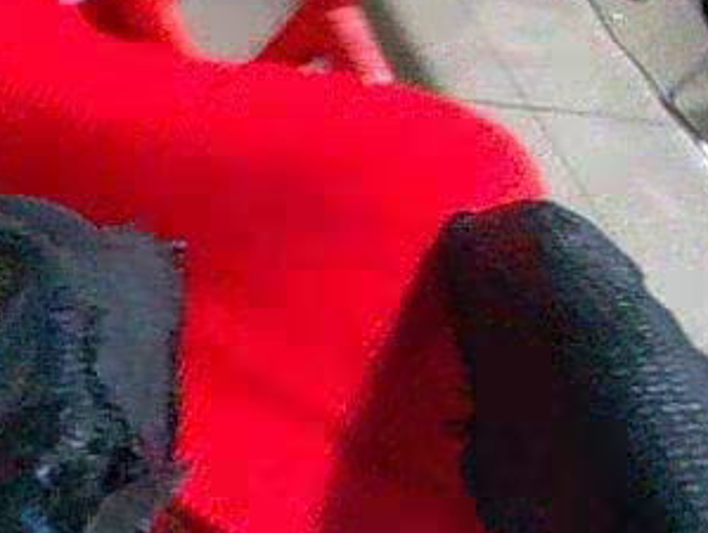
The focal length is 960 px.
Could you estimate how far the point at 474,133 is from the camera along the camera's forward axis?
0.100 m

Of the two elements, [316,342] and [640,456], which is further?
[316,342]

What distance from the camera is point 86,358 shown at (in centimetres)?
6.7

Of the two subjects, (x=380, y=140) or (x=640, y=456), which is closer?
(x=640, y=456)

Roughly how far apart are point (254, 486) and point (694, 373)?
47 mm

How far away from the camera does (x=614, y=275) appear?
0.082 meters

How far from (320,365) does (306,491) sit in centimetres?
1.3

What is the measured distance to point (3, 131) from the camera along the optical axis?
11.6cm

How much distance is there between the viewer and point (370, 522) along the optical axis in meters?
0.098

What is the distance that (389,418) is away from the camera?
0.101 metres

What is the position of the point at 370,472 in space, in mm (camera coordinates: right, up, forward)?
(1, -20, 100)

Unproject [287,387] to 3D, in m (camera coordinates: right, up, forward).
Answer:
(-0.007, -0.013, 0.104)

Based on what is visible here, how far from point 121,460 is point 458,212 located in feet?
0.151

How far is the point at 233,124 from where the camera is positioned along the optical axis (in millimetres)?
103

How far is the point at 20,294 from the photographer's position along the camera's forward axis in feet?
0.247

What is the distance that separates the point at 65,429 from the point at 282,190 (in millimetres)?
45

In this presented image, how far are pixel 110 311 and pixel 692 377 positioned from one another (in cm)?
4.3

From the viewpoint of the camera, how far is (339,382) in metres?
0.104

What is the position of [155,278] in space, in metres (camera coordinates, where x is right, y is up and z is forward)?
(-0.018, -0.001, 0.086)
